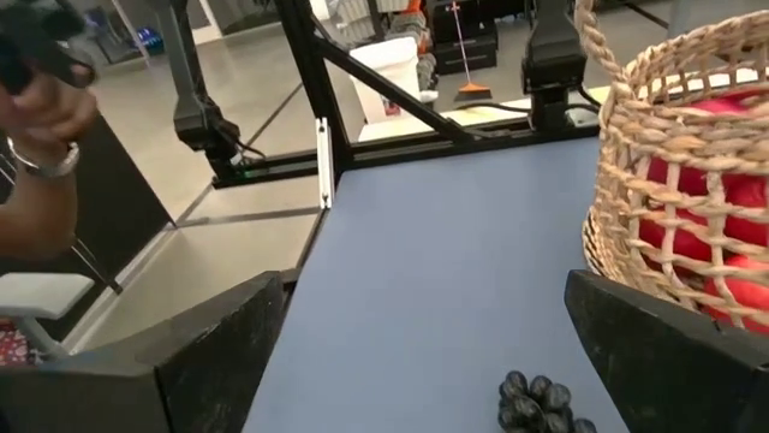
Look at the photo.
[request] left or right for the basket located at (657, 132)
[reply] right
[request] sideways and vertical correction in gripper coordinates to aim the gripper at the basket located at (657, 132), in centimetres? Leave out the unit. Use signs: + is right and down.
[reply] 15.8, -2.1
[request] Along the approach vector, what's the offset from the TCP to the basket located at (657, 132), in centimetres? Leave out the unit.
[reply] 14.6
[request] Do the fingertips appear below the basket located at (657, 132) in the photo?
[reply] yes
